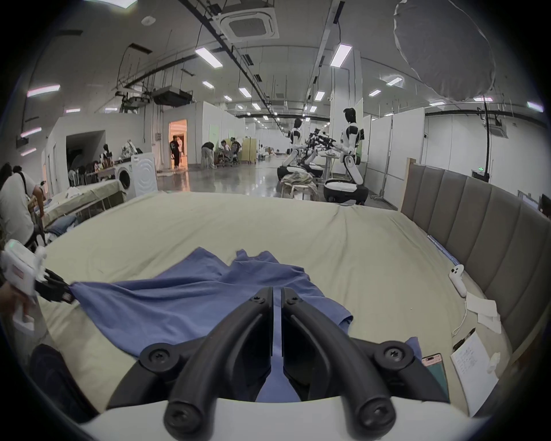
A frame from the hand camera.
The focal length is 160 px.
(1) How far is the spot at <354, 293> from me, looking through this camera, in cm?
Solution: 33.4 centimeters.
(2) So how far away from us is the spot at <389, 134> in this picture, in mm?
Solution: Close to 2456 millimeters.
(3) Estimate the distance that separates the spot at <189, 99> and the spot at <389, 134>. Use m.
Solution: My estimate is 7.664 meters.
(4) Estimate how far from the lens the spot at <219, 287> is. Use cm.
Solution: It's 33.2 centimeters away.
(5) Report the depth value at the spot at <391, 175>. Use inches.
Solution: Around 100.7 inches.
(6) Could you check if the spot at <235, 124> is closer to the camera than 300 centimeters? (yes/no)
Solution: No.
